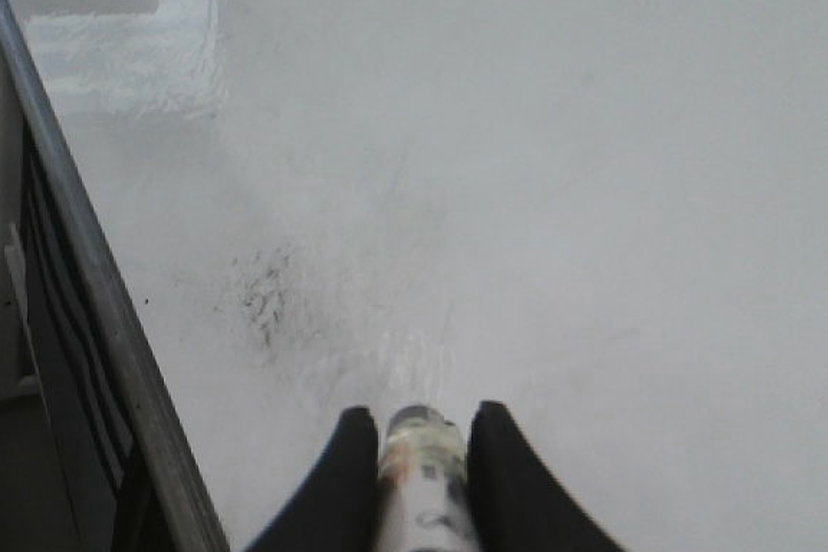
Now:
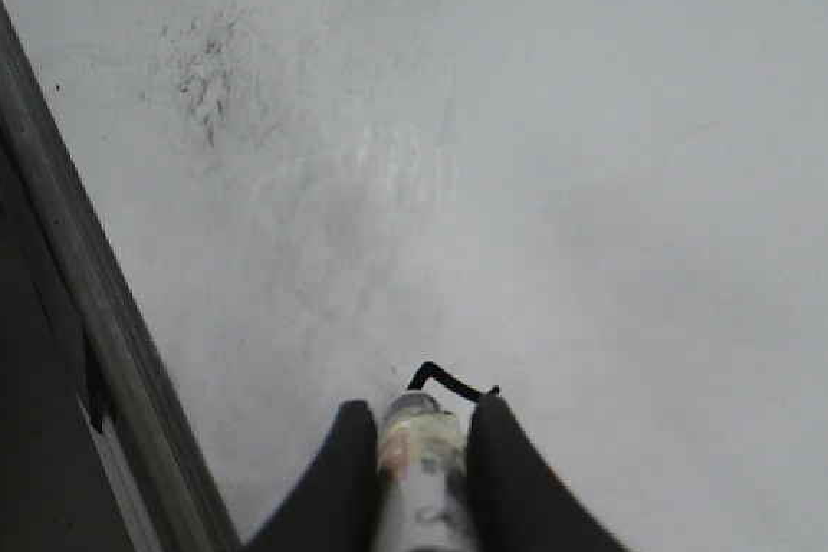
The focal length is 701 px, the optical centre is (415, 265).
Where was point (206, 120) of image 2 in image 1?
[264, 326]
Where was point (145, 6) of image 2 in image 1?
[221, 243]
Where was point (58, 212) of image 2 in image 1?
[141, 398]
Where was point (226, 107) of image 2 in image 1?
[280, 316]
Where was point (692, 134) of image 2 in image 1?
[619, 338]
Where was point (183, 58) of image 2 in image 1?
[248, 280]
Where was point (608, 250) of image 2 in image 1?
[566, 423]
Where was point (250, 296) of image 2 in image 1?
[294, 463]
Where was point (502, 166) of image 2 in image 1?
[487, 360]
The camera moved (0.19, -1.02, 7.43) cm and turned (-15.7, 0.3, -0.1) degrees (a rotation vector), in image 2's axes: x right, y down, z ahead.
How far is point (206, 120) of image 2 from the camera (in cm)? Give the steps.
In image 1: (264, 326)
Lens distortion: small
Corrected for the turn = (264, 326) rotated by (15.7, -0.3, 0.1) degrees = (258, 132)
Parallax in x = 258 - 206 = 52 px
Pixels from centre = 258 - 415 = -157 px
Depth = (focal length * move right - pixels from centre * move ahead) / parallax = (701 * 0.19 - (-157) * 7.43) / 52 = (133.19 - (-1166.51)) / 52 = 1299.7 / 52 = 25.0 cm
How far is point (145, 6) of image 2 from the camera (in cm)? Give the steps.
In image 1: (221, 243)
Lens distortion: small
Corrected for the turn = (221, 243) rotated by (15.7, -0.3, 0.1) degrees = (208, 43)
Parallax in x = 208 - 145 = 63 px
Pixels from centre = 208 - 415 = -207 px
Depth = (focal length * move right - pixels from centre * move ahead) / parallax = (701 * 0.19 - (-207) * 7.43) / 63 = (133.19 - (-1538.01)) / 63 = 1671.2 / 63 = 26.5 cm
